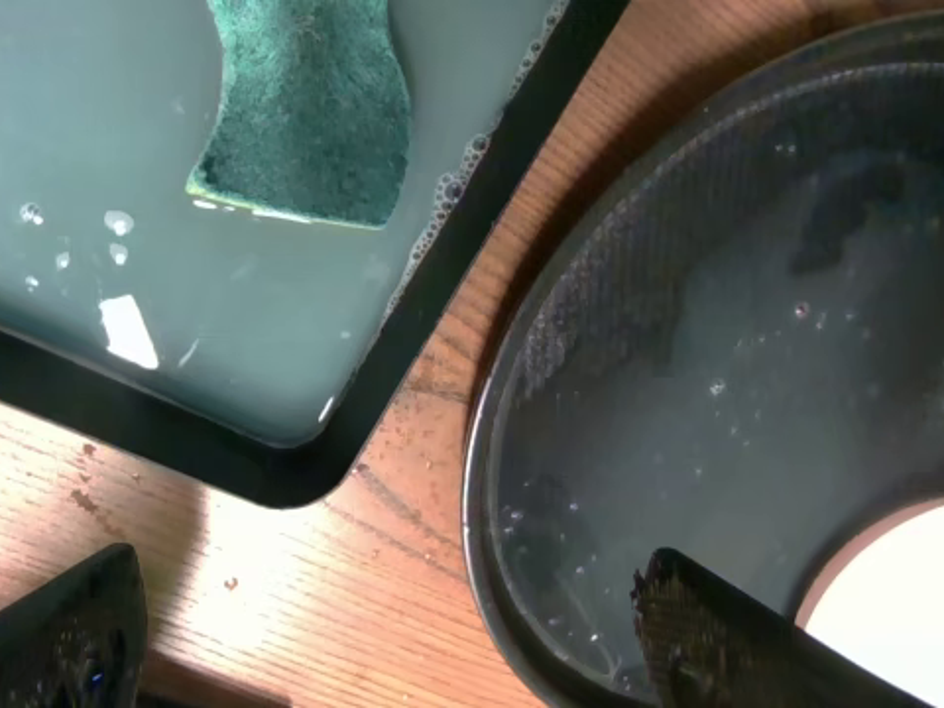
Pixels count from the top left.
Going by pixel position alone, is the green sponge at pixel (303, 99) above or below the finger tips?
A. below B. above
B
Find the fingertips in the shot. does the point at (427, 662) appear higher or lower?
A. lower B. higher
A
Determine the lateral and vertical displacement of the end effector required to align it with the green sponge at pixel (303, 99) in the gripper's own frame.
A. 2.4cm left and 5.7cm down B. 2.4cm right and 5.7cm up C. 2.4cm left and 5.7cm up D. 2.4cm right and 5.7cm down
C
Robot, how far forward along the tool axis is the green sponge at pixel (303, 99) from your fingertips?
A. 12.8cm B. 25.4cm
A
